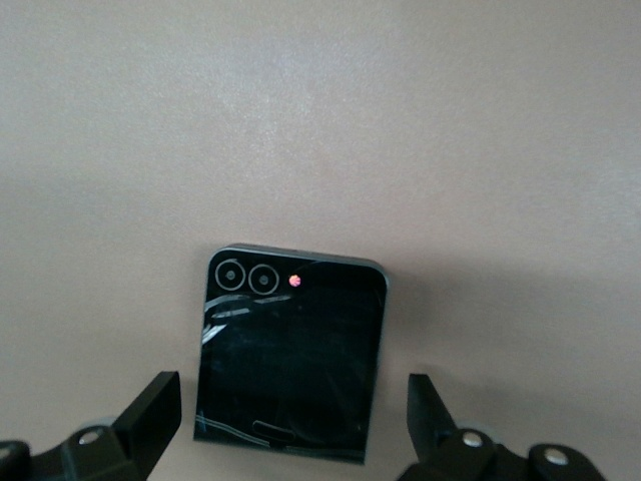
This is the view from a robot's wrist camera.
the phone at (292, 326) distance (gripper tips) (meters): 0.03
